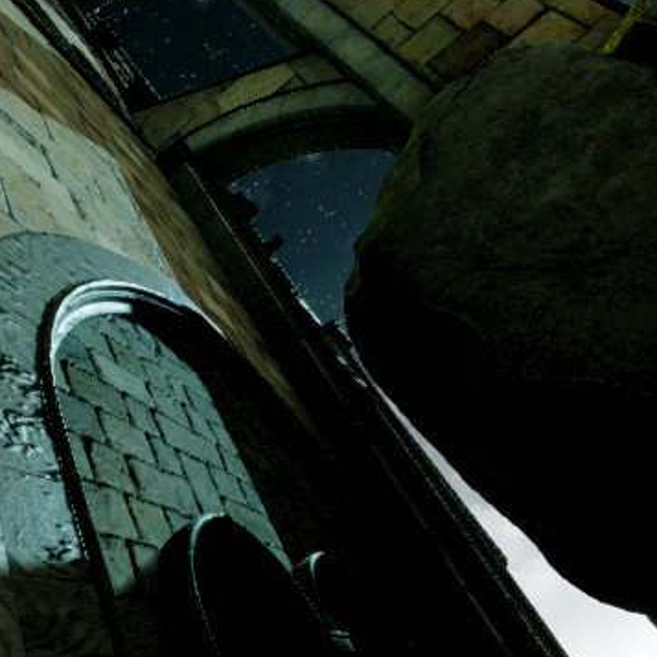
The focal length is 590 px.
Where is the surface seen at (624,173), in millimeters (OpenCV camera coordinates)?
(1796, -898, 3720)

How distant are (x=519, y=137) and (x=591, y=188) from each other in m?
0.89

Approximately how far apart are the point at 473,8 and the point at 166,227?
4.92m

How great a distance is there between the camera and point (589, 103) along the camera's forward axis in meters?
4.31

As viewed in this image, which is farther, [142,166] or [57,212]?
[142,166]

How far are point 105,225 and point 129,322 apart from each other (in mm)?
1164

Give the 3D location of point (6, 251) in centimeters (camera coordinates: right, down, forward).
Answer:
(-130, -28, 252)

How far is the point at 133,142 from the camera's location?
28.9ft

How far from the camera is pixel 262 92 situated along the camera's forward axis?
950cm

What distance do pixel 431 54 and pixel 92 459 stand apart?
7476 millimetres

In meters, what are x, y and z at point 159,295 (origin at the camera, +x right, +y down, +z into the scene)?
(-1.09, -0.18, 3.94)

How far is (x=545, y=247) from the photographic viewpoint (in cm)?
366

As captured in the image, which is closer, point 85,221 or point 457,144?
point 85,221

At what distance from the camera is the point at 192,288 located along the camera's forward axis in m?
5.49

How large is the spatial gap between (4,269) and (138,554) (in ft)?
4.03

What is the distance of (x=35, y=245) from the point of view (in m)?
2.83

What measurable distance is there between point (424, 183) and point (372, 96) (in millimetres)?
3883

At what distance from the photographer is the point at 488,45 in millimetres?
7774

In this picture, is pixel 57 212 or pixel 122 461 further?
pixel 57 212

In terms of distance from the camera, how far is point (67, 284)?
2.79 metres

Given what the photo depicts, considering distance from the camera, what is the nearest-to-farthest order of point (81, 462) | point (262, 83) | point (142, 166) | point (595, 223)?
point (81, 462)
point (595, 223)
point (142, 166)
point (262, 83)

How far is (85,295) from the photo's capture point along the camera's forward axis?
9.68 feet

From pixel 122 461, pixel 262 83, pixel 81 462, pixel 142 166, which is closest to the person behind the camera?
pixel 81 462
